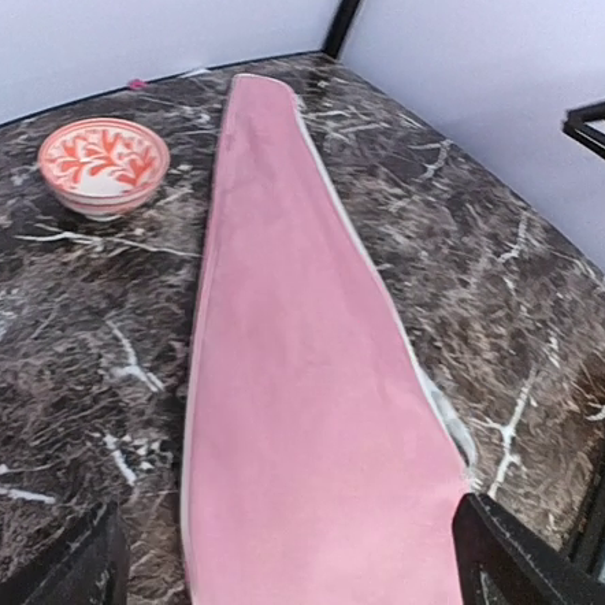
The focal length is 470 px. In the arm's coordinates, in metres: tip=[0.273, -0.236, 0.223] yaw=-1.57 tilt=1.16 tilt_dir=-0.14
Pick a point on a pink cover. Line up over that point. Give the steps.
Pink cover: pixel (323, 481)
Where the gripper would land: (188, 584)
Error right in the picture ≈ 0.092 m
Error up in the picture ≈ 0.079 m
Picture right, in the arm's axes = (cos(yaw), sin(yaw)) = (cos(-1.57), sin(-1.57)) = (0.001, -1.000)
Picture up, in the arm's axes = (-sin(yaw), cos(yaw)) = (1.000, 0.001)
Move = error right × picture right + error up × picture up = 0.092 × (0.001, -1.000) + 0.079 × (1.000, 0.001) = (0.079, -0.092) m
Target = tip + move = (0.273, -0.236) + (0.079, -0.092) = (0.352, -0.328) m
Length of the move = √(0.079² + (-0.092)²) = 0.121 m
Lined up before moving (within 0.02 m)? 0.121 ≥ 0.02, so no
